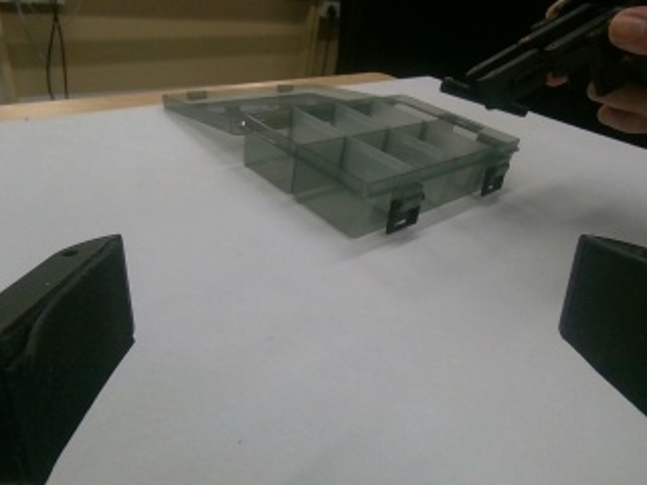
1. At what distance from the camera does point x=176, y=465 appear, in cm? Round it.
About 15 centimetres
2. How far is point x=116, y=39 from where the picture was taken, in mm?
About 1387 millimetres
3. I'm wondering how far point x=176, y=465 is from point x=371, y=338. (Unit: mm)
About 105 millimetres
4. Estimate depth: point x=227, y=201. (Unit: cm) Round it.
About 30 centimetres
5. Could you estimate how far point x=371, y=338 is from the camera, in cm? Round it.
About 22 centimetres
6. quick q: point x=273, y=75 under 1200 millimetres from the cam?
No
